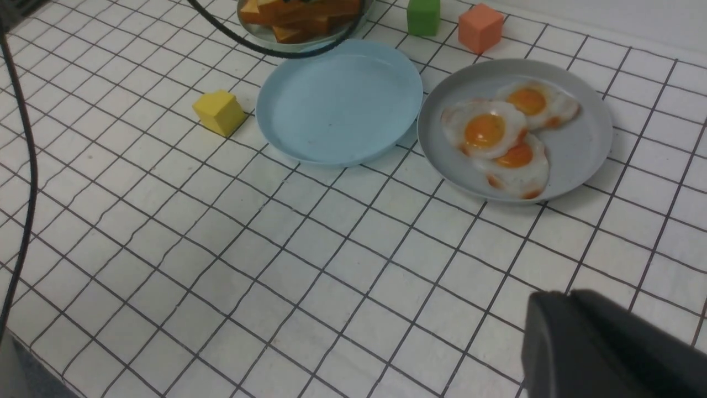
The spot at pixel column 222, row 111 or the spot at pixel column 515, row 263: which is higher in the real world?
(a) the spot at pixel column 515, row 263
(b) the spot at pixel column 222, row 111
(b)
